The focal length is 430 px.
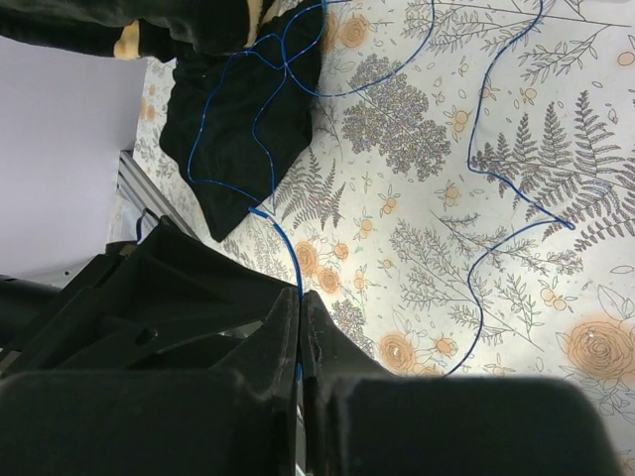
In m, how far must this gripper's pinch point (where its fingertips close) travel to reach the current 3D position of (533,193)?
0.237

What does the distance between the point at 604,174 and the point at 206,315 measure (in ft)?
0.873

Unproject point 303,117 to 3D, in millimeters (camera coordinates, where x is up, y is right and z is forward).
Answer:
(119, -14, 424)

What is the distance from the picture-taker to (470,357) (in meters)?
0.364

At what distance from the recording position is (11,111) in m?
0.670

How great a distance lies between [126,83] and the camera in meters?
0.759

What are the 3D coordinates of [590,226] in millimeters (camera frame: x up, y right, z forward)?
(8, 184, 292)

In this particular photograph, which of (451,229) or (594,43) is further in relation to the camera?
(451,229)

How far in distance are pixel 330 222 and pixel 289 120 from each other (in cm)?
11.3

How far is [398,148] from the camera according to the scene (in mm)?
390

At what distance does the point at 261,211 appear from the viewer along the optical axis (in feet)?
1.742

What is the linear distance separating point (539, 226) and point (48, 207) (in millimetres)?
832

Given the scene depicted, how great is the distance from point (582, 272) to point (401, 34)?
24.1cm

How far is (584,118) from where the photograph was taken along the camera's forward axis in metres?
0.288

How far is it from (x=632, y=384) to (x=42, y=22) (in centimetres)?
63.2

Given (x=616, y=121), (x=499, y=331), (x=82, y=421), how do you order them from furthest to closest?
(x=499, y=331) → (x=616, y=121) → (x=82, y=421)

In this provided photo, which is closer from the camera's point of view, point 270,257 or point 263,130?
point 263,130

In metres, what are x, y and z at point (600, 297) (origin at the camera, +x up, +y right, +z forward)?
(-0.040, 0.191, 0.293)

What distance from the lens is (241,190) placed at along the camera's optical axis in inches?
20.68

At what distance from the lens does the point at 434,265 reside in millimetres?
378

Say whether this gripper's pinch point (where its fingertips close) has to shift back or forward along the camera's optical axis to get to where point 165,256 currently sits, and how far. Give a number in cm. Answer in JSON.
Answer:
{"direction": "forward", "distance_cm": 6.3}

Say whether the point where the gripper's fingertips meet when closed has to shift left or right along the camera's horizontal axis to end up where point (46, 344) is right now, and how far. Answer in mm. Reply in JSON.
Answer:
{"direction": "left", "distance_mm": 92}

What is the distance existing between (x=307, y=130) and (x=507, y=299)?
0.242m

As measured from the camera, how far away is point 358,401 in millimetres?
32

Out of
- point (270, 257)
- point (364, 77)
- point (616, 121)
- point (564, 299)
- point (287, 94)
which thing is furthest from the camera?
point (270, 257)

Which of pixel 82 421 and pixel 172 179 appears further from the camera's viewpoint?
pixel 172 179

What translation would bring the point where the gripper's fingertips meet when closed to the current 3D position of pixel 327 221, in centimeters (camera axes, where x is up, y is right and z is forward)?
(3.7, 1.6, 31.1)
